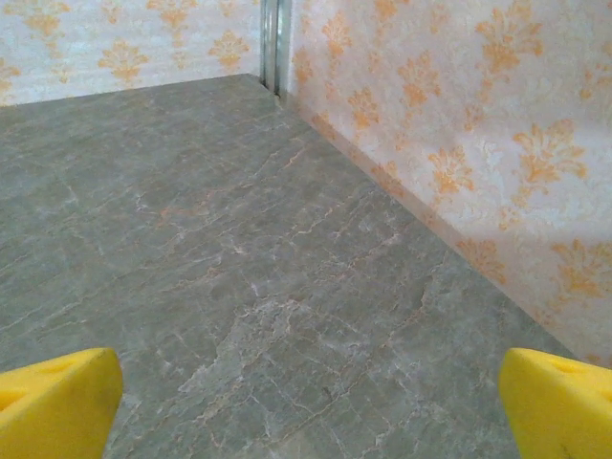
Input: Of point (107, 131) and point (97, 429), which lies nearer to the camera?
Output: point (97, 429)
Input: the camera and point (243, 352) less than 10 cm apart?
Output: no
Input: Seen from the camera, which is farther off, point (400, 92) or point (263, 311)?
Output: point (400, 92)
